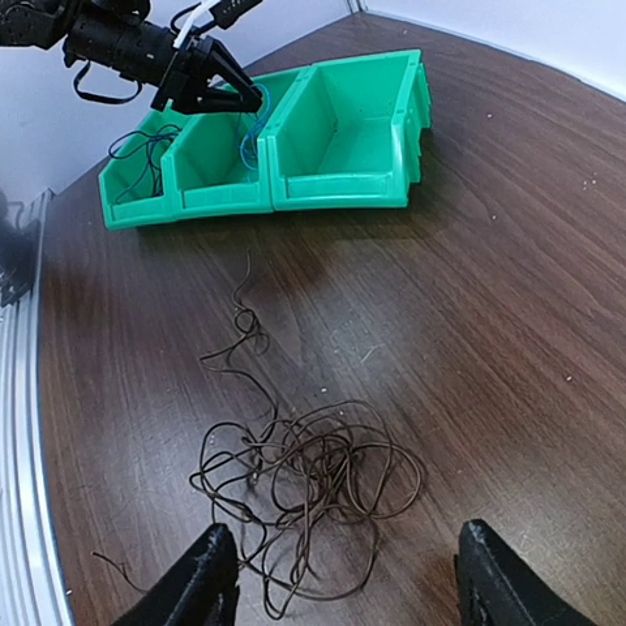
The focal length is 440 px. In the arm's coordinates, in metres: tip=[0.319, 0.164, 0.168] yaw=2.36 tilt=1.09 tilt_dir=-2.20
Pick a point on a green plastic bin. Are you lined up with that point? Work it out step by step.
Green plastic bin: pixel (343, 136)
Where the gripper would land if lowered vertically: (426, 574)
Gap right in the image ≈ -0.039 m
Gap up in the image ≈ 0.422 m
Image right, in the arm's axes = (cos(yaw), sin(yaw)) = (cos(2.36), sin(2.36)) = (-0.710, 0.704)
Image up, in the arm's axes = (-sin(yaw), cos(yaw)) = (-0.704, -0.710)
Move = gap right * image right + gap up * image up = -0.039 * (-0.710, 0.704) + 0.422 * (-0.704, -0.710) = (-0.269, -0.327) m
Target = tip + move = (0.319, 0.164) + (-0.269, -0.327) = (0.050, -0.163) m
Distance to move = sqrt((-0.269)^2 + (-0.327)^2) = 0.423 m
Lined up (within 0.02 m)? 0.423 >= 0.02, so no
